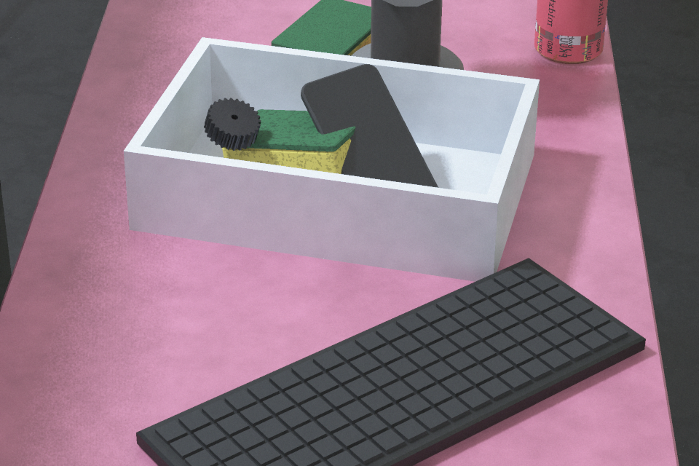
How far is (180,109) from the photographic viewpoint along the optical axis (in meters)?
1.50

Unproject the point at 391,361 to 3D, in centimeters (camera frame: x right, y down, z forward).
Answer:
(3.0, 9.3, 128.5)

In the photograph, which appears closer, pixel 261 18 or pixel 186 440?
pixel 186 440

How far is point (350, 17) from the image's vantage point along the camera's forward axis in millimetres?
1699

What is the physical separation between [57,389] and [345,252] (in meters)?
0.26

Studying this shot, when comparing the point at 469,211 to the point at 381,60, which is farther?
the point at 381,60

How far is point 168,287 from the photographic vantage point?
138.6 centimetres

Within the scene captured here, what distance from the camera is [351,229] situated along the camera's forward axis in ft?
4.58

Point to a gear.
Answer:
(232, 124)

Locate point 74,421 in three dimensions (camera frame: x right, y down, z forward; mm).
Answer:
(-193, 132, 1251)

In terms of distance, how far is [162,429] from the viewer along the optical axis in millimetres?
1219

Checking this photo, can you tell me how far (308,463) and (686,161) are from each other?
5.798 feet

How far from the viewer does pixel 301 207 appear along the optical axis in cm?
139.8

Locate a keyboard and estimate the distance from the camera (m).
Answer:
[407,381], 1.264 m

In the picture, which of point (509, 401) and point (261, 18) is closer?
point (509, 401)

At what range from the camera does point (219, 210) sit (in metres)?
1.42

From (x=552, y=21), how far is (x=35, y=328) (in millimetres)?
603

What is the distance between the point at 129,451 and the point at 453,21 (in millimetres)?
697

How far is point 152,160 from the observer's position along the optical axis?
1.41 m
